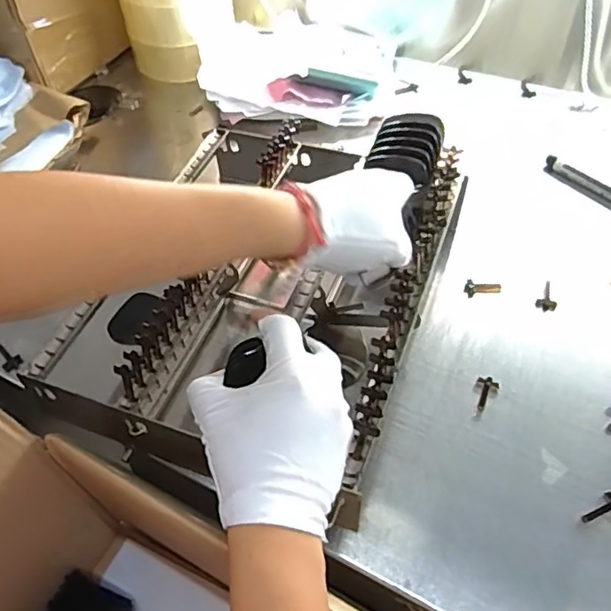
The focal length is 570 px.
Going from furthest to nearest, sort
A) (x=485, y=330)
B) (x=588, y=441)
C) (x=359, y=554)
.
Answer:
(x=485, y=330), (x=588, y=441), (x=359, y=554)

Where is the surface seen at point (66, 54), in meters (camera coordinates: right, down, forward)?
(-0.294, -0.306, 0.703)

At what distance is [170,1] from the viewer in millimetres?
673

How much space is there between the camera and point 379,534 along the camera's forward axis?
365 mm

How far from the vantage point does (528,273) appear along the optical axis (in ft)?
1.67

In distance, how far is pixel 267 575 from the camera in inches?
10.06

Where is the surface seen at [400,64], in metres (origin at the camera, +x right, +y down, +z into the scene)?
(0.122, -0.308, 0.757)

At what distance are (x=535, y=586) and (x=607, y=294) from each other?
261mm

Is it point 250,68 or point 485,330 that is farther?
point 250,68

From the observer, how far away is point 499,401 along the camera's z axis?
1.396 ft

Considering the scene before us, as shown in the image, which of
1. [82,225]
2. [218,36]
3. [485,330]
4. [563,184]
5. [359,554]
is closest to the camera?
[82,225]

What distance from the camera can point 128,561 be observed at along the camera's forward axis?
1.546 ft

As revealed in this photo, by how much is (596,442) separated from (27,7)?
697 millimetres

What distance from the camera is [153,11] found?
0.68 metres

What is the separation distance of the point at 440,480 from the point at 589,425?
0.12 meters

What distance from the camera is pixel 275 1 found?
85.9 centimetres

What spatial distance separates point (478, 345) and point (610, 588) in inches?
7.39

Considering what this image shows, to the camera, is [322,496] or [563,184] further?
[563,184]

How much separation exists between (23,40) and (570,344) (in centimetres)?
65.2

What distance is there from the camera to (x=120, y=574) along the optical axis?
1.526 ft

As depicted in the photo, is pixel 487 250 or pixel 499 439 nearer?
pixel 499 439

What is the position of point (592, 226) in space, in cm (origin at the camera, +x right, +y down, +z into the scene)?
(27.0, -7.4, 55.3)

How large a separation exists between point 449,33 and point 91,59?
46.4cm
